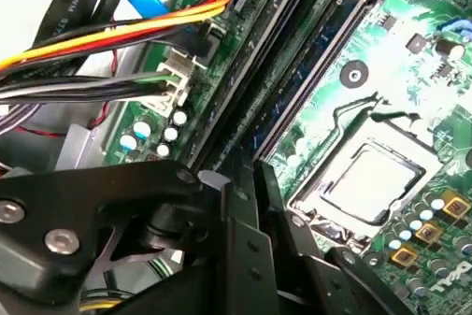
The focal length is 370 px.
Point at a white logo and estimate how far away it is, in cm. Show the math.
Pixel: (465, 266)
Edges: (435, 291), (469, 263)
Size in the image = sqrt((469 - 435)**2 + (291 - 263)**2) = 44 px
Real size ~ 2.5 cm
Depth = focal length * real size / size in the image = 370 * 2.5 / 44 = 21.0 cm
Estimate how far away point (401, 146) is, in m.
0.168
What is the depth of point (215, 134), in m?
0.164
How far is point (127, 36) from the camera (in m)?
0.109
